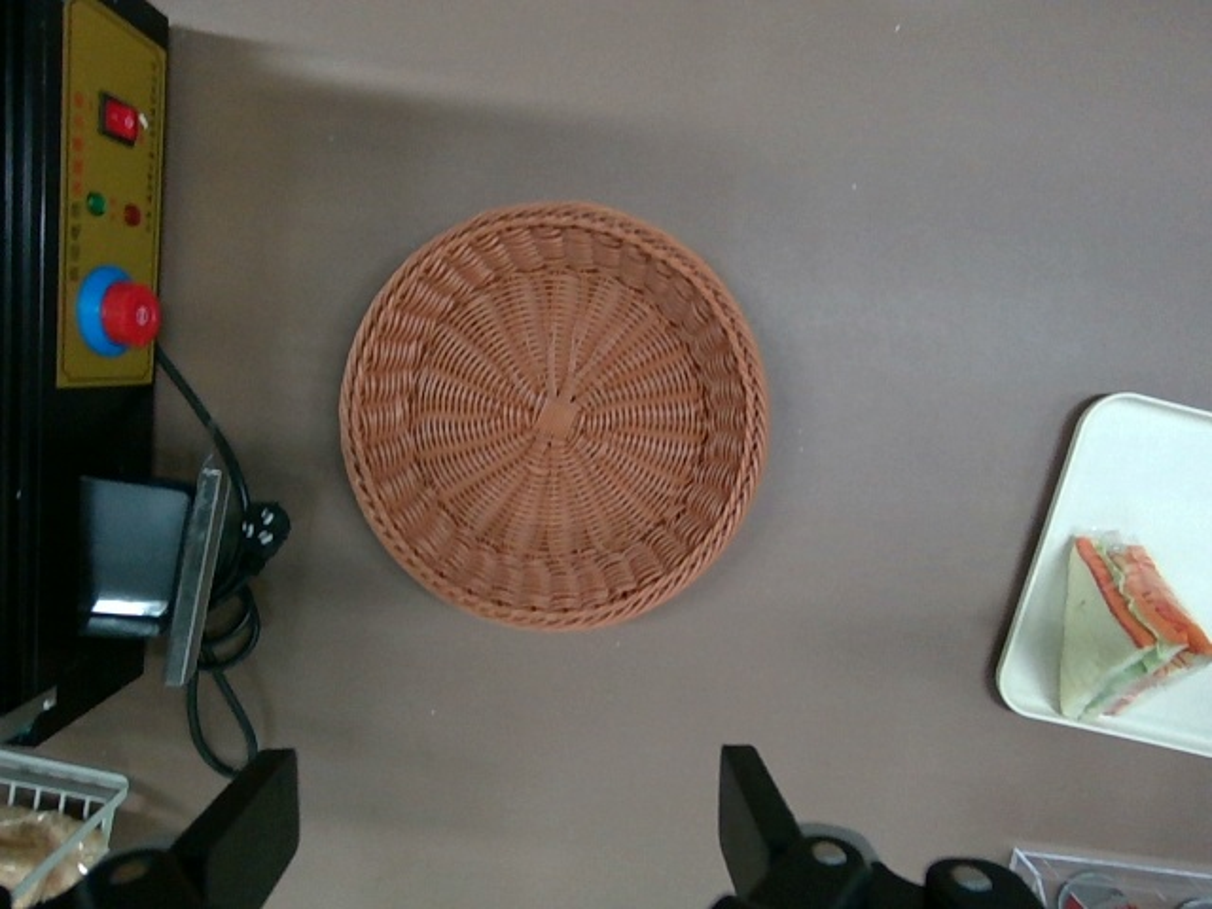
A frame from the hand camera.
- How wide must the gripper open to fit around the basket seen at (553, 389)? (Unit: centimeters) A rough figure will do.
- roughly 29 centimetres
